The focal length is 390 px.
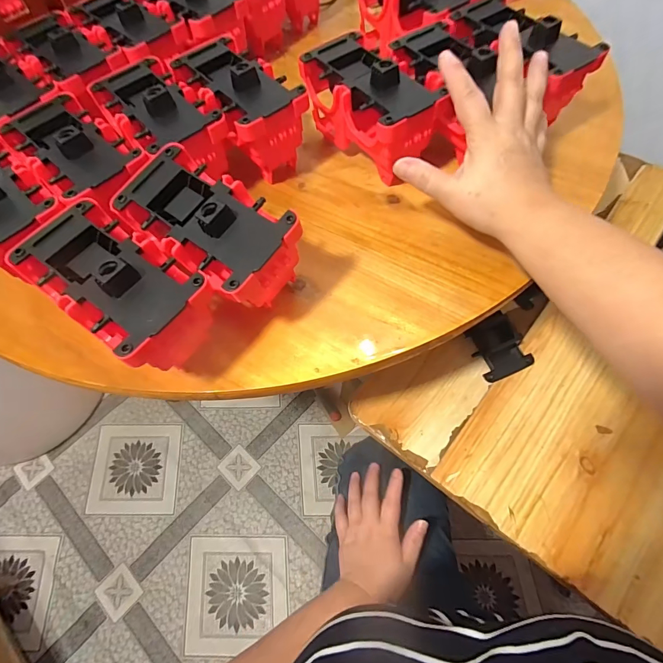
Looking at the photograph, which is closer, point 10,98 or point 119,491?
point 10,98

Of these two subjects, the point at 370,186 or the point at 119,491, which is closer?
the point at 370,186

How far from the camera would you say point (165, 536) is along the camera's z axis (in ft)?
3.062

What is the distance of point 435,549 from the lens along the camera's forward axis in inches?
19.86

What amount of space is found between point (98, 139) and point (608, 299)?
0.446 m

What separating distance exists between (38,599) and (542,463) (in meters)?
1.123

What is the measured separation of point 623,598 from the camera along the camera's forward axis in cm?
39.1

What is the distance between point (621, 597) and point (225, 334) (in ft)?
1.556

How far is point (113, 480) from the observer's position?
1006mm

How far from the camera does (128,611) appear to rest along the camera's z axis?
0.870 metres

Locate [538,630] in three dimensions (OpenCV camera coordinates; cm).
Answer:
(13.4, 19.2, 24.8)

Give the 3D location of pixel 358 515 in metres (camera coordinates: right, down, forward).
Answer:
(0.035, 0.242, 0.507)

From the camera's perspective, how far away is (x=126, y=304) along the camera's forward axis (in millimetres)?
272

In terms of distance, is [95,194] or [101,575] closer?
[95,194]

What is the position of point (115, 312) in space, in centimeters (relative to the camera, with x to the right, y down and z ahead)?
(-14.9, -1.3, 26.7)

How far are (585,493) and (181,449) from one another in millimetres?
920

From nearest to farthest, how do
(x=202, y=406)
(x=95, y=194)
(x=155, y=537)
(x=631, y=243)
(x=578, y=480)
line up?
(x=631, y=243) < (x=95, y=194) < (x=578, y=480) < (x=155, y=537) < (x=202, y=406)

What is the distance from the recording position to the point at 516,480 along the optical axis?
1.474 feet

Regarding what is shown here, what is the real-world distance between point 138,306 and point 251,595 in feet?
2.801

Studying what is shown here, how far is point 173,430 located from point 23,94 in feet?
2.767

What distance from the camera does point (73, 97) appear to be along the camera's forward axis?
0.399 meters

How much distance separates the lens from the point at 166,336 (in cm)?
27.9

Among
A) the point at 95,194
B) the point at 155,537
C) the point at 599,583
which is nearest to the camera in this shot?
the point at 95,194
